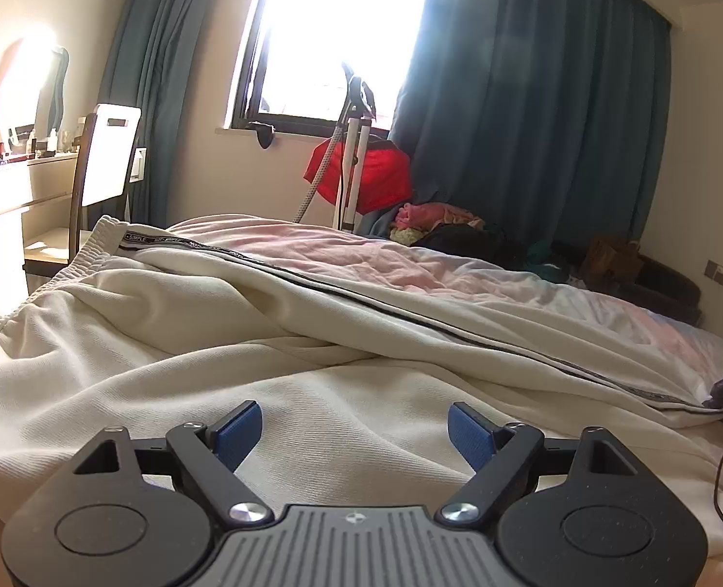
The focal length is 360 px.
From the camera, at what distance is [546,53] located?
1.368 metres

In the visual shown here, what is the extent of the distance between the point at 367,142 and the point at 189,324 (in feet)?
3.852

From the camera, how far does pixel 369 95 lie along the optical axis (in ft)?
3.980

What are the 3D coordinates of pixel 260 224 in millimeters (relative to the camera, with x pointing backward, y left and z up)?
(-592, 169, 119)

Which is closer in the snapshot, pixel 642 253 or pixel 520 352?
pixel 520 352

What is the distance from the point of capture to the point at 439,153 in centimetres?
155.5

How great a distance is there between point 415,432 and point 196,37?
76.93 inches

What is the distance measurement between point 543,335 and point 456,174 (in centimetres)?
137.1

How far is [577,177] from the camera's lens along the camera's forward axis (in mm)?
1620

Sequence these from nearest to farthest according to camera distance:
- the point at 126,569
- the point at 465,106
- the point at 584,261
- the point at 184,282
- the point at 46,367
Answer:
the point at 126,569, the point at 46,367, the point at 184,282, the point at 465,106, the point at 584,261

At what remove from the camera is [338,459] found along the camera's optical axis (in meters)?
0.176

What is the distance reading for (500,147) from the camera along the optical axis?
1.572m

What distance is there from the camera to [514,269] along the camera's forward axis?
4.213 feet

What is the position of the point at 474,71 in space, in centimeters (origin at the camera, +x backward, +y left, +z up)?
(-141.3, -52.6, 104.9)

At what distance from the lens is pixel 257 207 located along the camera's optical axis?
168.9 centimetres

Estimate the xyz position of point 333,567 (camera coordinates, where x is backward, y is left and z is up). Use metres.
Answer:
(-0.044, 0.004, -0.042)

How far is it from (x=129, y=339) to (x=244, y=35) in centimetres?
181.2

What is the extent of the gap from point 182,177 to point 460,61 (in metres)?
1.471

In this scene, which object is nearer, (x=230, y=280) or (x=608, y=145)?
(x=230, y=280)

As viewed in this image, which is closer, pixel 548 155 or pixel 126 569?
pixel 126 569

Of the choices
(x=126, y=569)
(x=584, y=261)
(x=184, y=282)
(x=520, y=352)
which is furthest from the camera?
(x=584, y=261)

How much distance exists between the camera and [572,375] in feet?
1.015

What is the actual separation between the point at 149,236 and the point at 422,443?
0.384m
